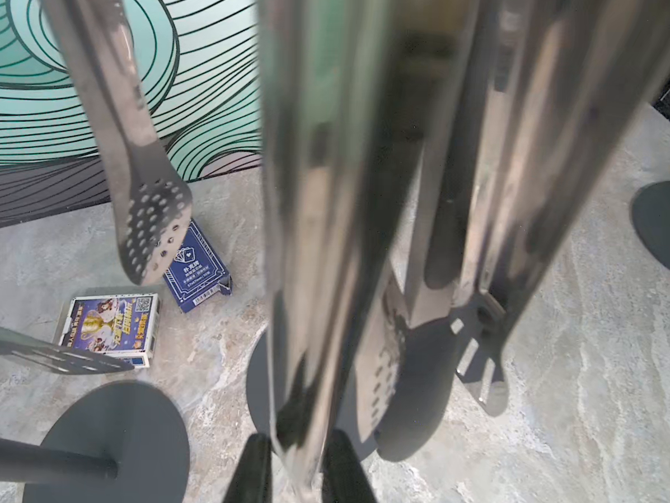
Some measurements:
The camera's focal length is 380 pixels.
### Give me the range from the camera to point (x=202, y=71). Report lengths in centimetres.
40 cm

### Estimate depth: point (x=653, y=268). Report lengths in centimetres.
44 cm

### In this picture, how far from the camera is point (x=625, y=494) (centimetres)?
34 cm

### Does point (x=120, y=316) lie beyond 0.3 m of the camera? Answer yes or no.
yes

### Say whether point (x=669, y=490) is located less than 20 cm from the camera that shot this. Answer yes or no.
no

